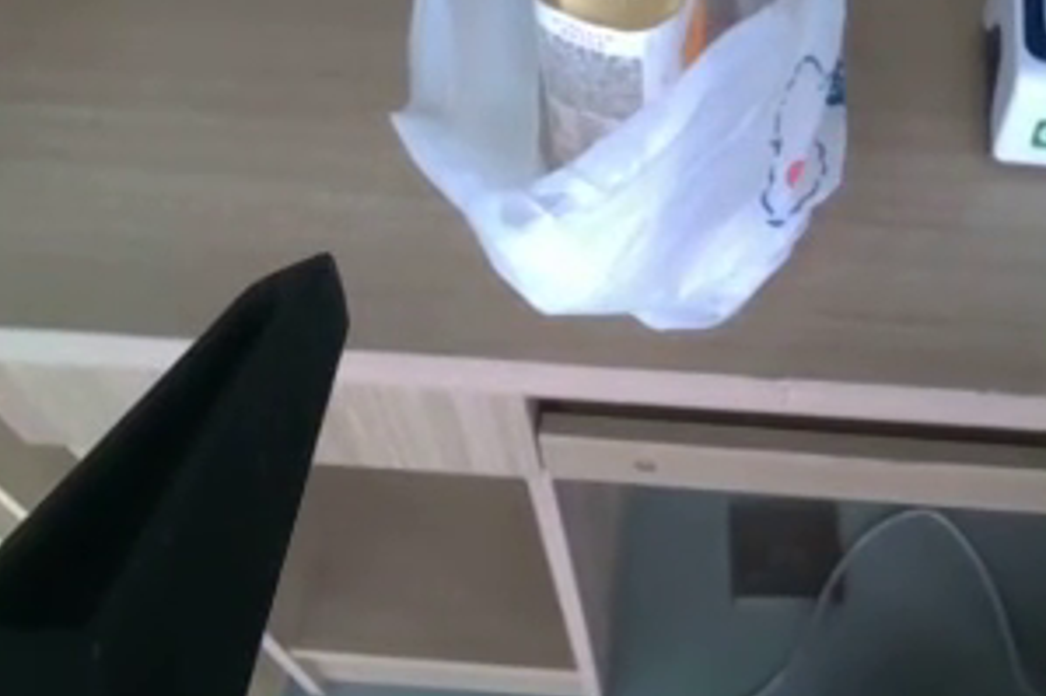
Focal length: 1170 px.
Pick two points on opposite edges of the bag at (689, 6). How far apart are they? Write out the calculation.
True span ~ 17.7 cm
Endpoints: (414, 6), (841, 6)
Span in pixels = 841 - 414 = 427 px
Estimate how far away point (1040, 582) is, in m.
1.174
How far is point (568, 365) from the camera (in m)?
0.502
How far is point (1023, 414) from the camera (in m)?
0.501
